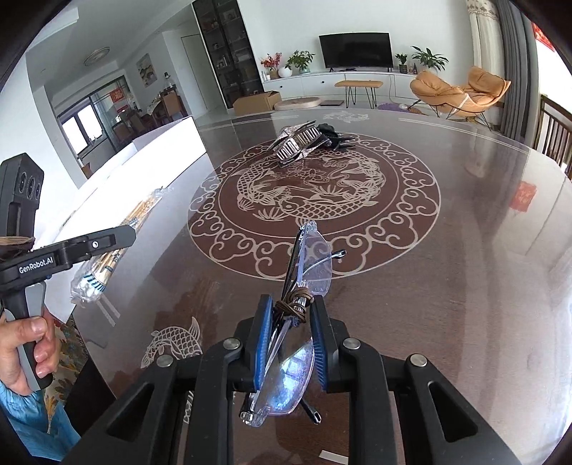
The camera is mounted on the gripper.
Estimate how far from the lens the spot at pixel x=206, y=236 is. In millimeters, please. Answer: 254 mm
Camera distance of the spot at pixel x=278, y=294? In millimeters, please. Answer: 182 mm
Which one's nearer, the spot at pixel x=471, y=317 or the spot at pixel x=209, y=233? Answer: the spot at pixel x=471, y=317
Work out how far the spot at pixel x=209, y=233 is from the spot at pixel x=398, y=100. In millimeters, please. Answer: 2708 mm
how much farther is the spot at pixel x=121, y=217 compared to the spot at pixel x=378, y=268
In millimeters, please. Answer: 118 mm
